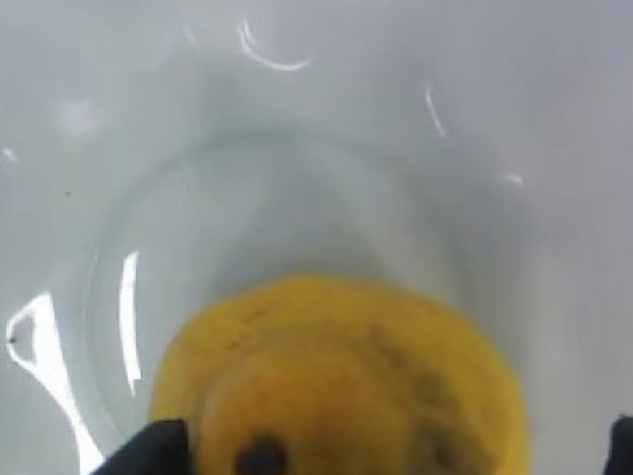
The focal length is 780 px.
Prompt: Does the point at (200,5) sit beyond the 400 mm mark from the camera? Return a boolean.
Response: false

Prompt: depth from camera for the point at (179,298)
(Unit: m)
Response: 0.183 m or so.

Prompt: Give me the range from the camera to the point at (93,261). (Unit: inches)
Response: I'd say 7.2 in.

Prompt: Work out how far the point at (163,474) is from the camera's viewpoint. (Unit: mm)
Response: 106 mm.

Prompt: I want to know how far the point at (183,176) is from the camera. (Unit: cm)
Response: 18.4 cm or so.

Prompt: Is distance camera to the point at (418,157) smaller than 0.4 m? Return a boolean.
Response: true

